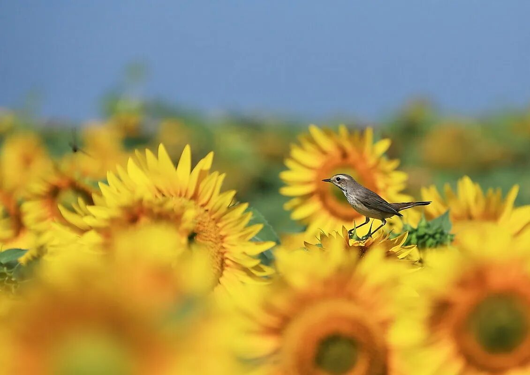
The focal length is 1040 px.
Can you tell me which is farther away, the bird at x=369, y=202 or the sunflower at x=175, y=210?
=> The bird
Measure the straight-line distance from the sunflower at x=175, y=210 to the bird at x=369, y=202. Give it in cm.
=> About 30.6 centimeters
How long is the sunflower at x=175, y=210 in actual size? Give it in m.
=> About 0.246 meters
